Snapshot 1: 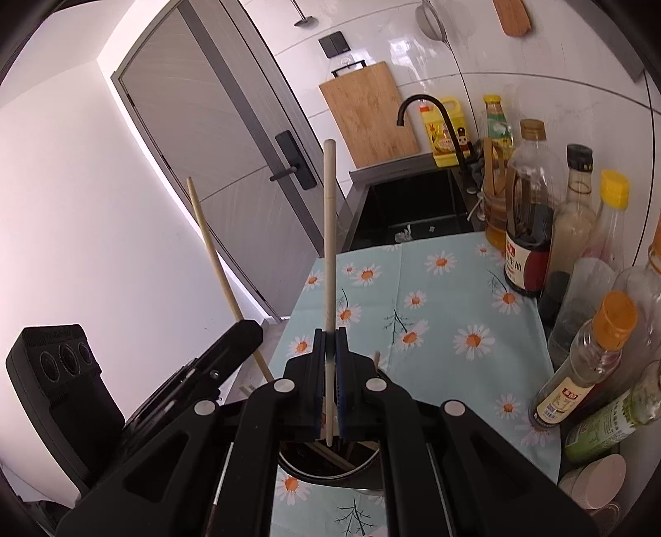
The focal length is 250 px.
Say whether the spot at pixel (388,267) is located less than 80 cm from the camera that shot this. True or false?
True
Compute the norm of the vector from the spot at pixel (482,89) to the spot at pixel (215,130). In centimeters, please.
Roughly 108.1 cm
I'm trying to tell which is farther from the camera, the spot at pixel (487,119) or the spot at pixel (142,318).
The spot at pixel (142,318)
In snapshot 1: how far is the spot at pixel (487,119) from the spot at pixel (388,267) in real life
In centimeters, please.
Roughly 37.0 cm
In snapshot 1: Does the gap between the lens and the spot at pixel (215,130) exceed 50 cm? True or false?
True
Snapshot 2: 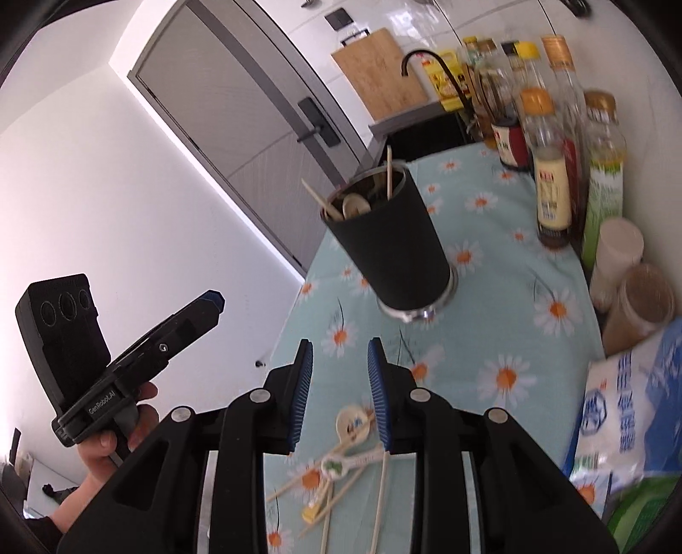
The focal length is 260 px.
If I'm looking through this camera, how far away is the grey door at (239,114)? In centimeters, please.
Roughly 107.6 cm
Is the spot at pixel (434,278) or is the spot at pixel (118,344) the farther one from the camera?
The spot at pixel (118,344)
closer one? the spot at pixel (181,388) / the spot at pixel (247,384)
The spot at pixel (181,388)
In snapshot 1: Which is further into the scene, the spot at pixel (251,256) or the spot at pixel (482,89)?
The spot at pixel (251,256)
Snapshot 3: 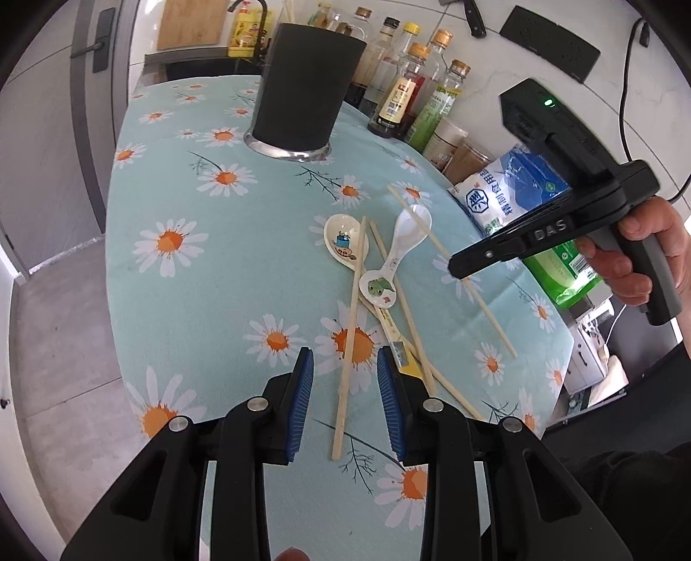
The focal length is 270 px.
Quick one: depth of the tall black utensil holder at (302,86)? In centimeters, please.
Roughly 21.7 cm
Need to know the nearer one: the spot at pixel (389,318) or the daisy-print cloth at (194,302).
The daisy-print cloth at (194,302)
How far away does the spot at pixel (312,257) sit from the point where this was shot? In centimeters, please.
Roughly 21.0 cm
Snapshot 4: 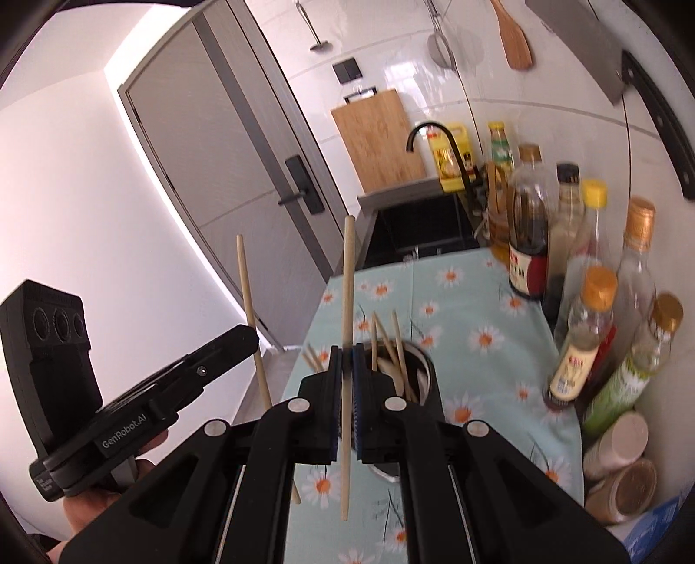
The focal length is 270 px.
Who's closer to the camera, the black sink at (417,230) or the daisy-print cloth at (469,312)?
The daisy-print cloth
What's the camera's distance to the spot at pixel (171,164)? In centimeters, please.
Roughly 109.1 cm
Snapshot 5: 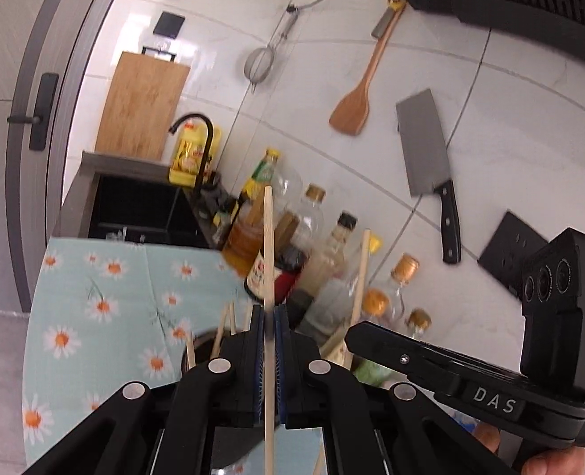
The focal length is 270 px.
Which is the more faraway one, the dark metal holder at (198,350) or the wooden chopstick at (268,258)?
The dark metal holder
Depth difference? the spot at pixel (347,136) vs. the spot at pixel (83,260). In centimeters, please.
Roughly 13.4 cm
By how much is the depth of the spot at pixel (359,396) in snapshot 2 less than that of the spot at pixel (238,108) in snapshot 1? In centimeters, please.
57.5 cm
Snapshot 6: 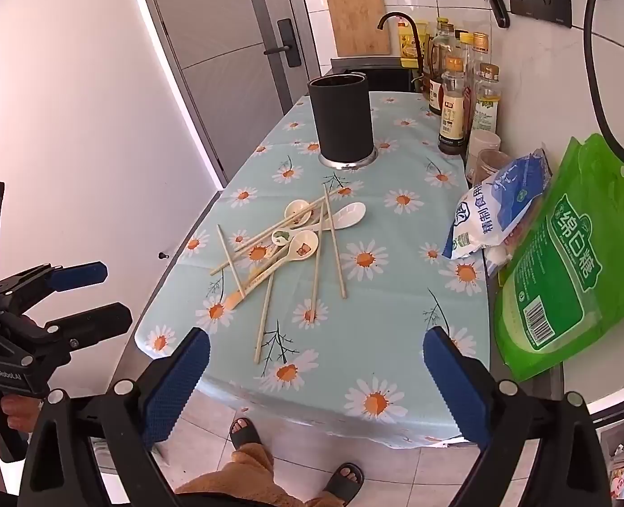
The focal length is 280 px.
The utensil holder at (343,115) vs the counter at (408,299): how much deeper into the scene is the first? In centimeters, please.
Roughly 11.8 cm
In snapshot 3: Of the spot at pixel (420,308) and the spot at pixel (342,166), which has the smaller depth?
The spot at pixel (420,308)
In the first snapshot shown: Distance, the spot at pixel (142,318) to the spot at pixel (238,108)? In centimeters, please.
Roughly 114.4 cm
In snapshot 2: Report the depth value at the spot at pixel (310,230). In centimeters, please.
Roughly 161.9 cm
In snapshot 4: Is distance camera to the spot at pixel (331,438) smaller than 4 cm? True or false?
False
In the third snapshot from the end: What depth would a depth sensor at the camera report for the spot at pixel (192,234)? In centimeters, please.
Roughly 136.1 cm
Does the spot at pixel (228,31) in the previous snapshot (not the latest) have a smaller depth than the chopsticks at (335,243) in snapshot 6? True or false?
False
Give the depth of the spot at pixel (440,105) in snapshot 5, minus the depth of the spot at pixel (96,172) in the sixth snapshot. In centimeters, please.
-68.4 cm
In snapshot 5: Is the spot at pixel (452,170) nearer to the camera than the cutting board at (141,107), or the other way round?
The spot at pixel (452,170)
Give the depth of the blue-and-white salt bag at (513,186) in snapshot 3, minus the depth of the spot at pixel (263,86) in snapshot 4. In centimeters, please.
-48.2 cm
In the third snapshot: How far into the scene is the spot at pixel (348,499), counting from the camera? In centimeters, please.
Roughly 11.7 cm
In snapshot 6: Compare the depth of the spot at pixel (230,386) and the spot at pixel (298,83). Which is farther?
The spot at pixel (298,83)
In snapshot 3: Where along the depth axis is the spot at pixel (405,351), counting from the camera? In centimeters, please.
Roughly 17.8 cm
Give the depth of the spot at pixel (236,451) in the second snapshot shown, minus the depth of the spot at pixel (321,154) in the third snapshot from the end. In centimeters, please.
-91.2 cm
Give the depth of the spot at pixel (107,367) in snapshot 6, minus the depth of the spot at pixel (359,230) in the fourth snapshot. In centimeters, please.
28.4 cm
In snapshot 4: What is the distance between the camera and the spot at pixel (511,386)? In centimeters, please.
Roughly 29.4 cm
